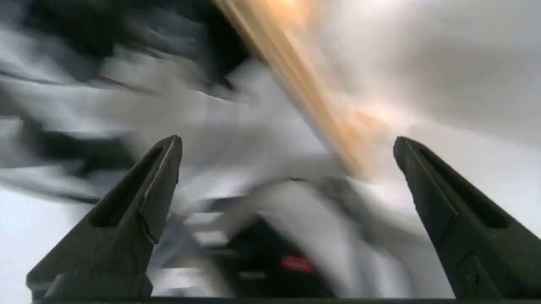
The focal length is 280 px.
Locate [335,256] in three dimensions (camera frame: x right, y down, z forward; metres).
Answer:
(0.119, 0.185, 0.490)

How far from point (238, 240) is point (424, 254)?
1.324ft

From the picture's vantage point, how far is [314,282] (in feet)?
1.626

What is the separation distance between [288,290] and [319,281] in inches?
2.51

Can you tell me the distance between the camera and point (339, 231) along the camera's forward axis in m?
0.496

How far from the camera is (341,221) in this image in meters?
0.497

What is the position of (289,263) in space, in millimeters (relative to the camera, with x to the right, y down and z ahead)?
(40, 213, 529)

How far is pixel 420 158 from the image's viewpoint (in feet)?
0.377

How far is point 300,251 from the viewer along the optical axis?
52.6 centimetres

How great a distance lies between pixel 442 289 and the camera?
556 mm

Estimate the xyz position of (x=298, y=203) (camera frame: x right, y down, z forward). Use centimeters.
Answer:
(6.1, 10.2, 55.5)

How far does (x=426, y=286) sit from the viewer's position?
0.570 m

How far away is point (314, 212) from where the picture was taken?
1.742 ft

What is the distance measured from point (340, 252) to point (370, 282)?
0.066 m

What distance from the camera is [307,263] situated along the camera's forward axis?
0.513 m

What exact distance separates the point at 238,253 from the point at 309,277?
0.164 meters
